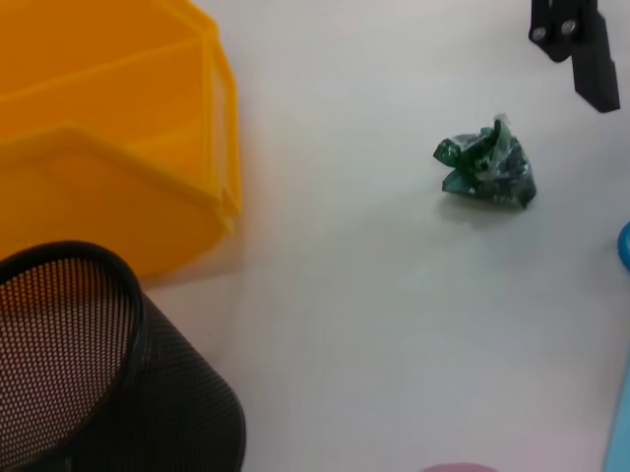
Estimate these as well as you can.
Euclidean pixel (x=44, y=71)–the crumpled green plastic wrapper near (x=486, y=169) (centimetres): 25.6
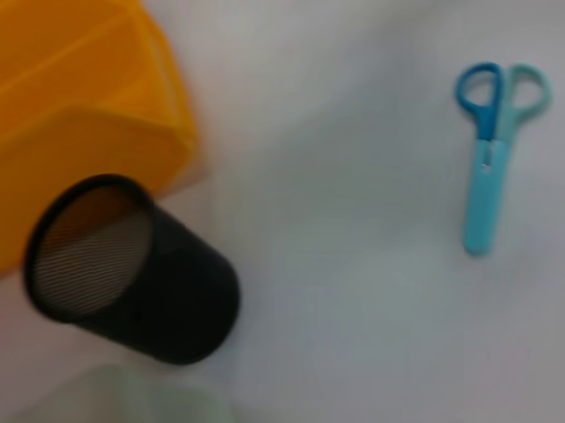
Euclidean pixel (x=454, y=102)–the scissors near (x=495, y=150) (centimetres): 4.8
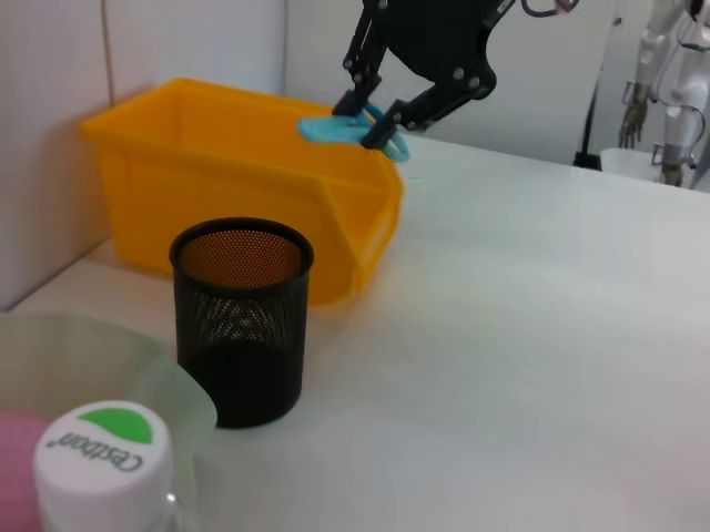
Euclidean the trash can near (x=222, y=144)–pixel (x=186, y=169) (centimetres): 13.1
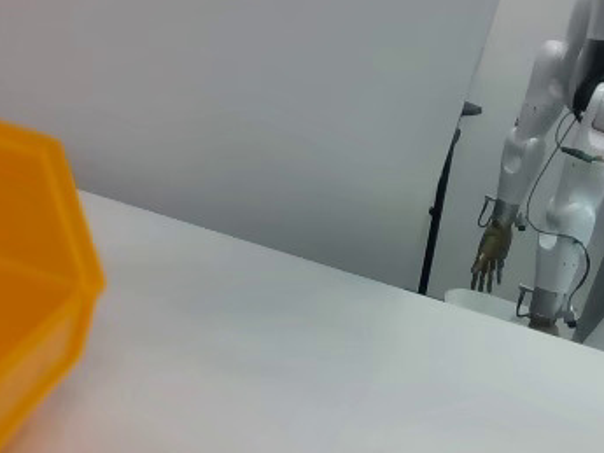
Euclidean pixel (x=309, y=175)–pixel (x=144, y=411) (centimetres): 34.0
